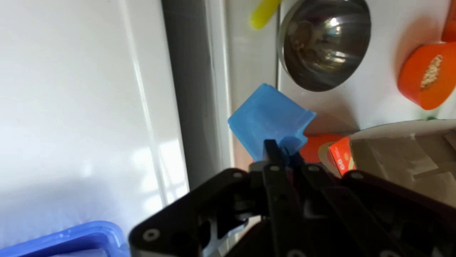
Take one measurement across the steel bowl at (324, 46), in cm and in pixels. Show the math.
Physical span ≈ 11.8 cm
Opposite edges: (276, 45), (368, 45)
Apparent span = 368 - 276 = 92 px
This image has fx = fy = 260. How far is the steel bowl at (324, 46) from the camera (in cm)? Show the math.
Distance from the camera = focal length · physical span / apparent span = 260 · 11.8 / 92 = 33.3 cm
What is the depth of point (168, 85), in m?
0.315
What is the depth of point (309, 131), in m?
0.446
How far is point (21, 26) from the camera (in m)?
0.240
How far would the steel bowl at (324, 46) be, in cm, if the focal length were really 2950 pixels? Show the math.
Distance from the camera = focal length · physical span / apparent span = 2950 · 11.8 / 92 = 378.4 cm
